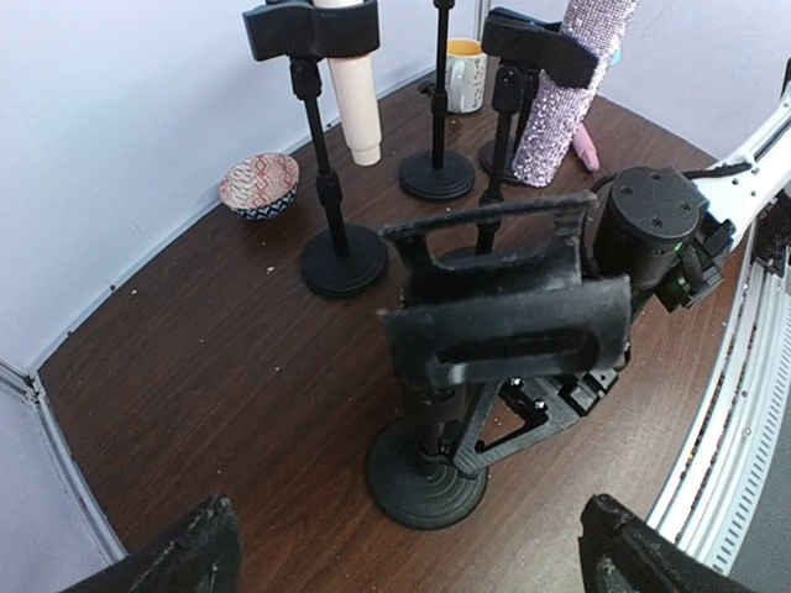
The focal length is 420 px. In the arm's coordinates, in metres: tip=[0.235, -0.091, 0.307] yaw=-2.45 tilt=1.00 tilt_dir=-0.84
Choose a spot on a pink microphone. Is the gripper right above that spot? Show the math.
Pink microphone: at (597, 24)
Where the gripper would land: (427, 542)
Error right in the picture ≈ 0.113 m
Error up in the picture ≈ 0.244 m
Picture right, in the arm's axes = (cos(yaw), sin(yaw)) = (cos(-2.45), sin(-2.45)) = (-0.770, -0.638)
Picture up, in the arm's axes = (-sin(yaw), cos(yaw)) = (0.638, -0.770)
Move = error right * picture right + error up * picture up = 0.113 * (-0.770, -0.638) + 0.244 * (0.638, -0.770) = (0.069, -0.260) m
Goal = tip + move = (0.235, -0.091) + (0.069, -0.260) = (0.304, -0.351) m
Distance to move = sqrt(0.069^2 + (-0.260)^2) = 0.269 m
Lined up (within 0.02 m)? 0.269 >= 0.02, so no
